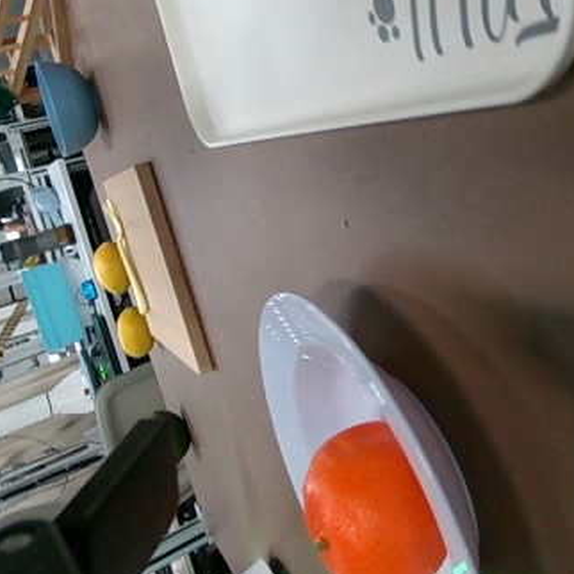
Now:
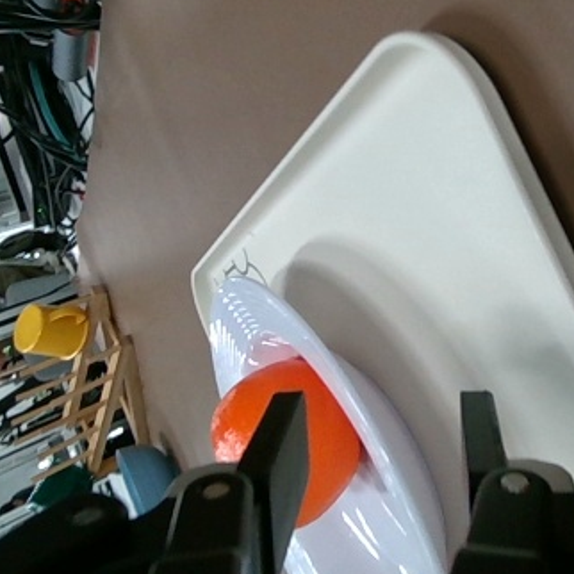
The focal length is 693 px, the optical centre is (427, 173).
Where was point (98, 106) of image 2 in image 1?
out of view
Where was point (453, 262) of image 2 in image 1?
out of view
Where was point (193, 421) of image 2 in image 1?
[106, 9]
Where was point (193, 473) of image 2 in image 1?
on the gripper
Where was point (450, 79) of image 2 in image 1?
out of view
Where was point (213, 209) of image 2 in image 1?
out of view
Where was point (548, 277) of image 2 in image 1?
out of view
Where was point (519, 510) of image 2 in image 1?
on the gripper
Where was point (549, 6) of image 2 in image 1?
out of view
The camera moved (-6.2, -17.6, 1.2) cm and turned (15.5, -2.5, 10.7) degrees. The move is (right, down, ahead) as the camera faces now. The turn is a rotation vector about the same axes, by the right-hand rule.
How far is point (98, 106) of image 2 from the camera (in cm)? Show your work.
In image 1: out of view, so can't triangulate
Depth ≈ 65.9 cm
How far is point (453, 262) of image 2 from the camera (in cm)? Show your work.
In image 1: out of view, so can't triangulate
Depth ≈ 23.0 cm
